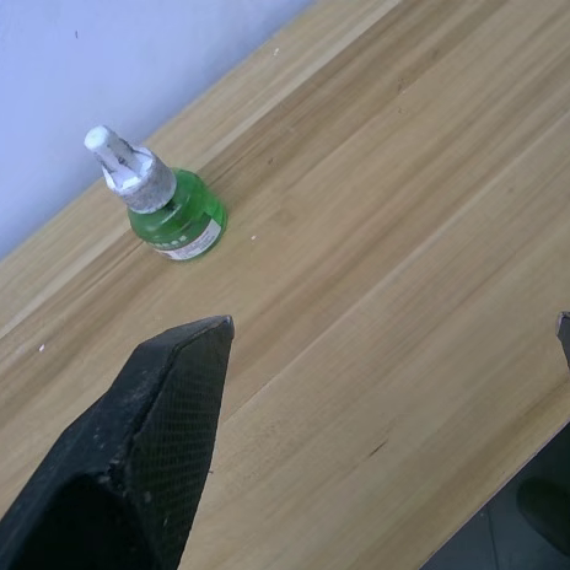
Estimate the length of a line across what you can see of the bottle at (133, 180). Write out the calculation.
True span ≈ 8.6 cm
Edges: (85, 144), (215, 241)
Span in pixels = √((215 − 85)² + (241 − 144)²) = 162 px
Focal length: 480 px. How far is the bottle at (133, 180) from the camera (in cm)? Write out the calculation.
Distance = focal length × true span ÷ span in pixels = 480 × 8.6 ÷ 162 = 25.5 cm
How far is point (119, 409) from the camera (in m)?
0.064
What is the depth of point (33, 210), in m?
0.328
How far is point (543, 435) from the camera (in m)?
0.206
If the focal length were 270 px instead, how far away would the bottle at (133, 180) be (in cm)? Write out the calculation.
Distance = focal length × true span ÷ span in pixels = 270 × 8.6 ÷ 162 = 14.3 cm
